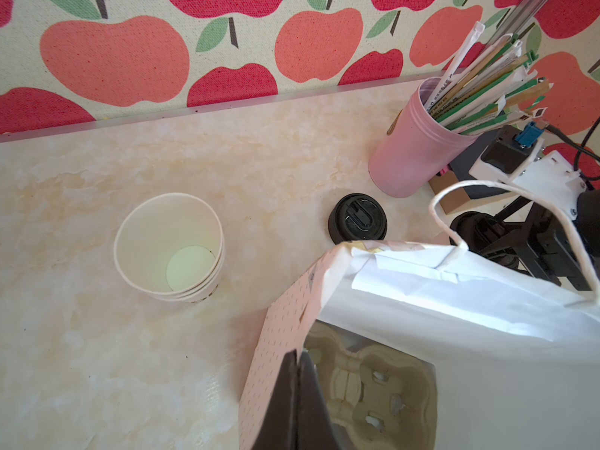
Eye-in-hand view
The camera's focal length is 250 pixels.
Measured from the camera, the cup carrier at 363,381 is 31.1 cm away.
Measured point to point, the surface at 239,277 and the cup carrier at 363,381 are 20.3 cm apart.
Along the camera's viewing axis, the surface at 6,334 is 28.4 cm out.
